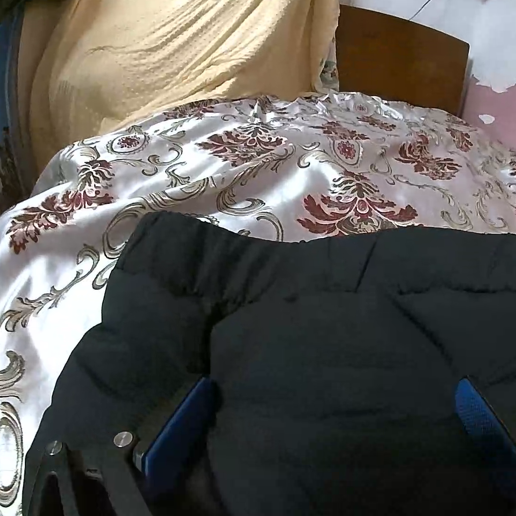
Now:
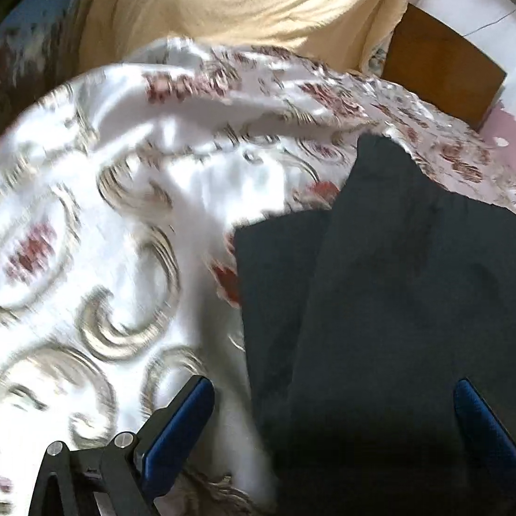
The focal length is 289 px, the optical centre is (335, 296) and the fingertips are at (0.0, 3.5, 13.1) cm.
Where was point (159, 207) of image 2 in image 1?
[13, 377]
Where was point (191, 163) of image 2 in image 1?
[47, 309]
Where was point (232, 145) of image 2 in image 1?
[91, 266]
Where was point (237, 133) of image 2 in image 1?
[99, 248]
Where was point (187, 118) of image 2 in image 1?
[53, 252]
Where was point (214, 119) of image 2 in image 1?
[71, 245]
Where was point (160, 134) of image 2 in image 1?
[29, 283]
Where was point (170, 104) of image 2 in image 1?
[32, 247]
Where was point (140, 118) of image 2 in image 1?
[16, 270]
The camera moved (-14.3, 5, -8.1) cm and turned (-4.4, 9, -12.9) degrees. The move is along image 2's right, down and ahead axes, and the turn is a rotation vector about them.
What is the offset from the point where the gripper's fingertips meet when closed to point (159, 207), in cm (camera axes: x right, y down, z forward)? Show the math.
Match in image 1: (13, 377)
Lens distortion: too large to triangulate
Depth ≈ 14.1 cm
Right of the camera ≈ -10.3 cm
Down from the camera ≈ -5.2 cm
Offset = (right, down, depth) − fingertips = (-10.3, -5.2, 14.1) − (0.0, 3.5, 13.1) = (-10.3, -8.7, 1.0) cm
Would closing now pinch that exact spot? no
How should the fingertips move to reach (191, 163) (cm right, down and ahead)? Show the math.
Match in image 1: (47, 309)
Lens distortion: too large to triangulate
Depth ≈ 19.1 cm
Right of the camera ≈ -11.4 cm
Down from the camera ≈ -10.6 cm
Offset = (right, down, depth) − fingertips = (-11.4, -10.6, 19.1) − (0.0, 3.5, 13.1) = (-11.4, -14.1, 6.0) cm
Would closing now pinch that exact spot? no
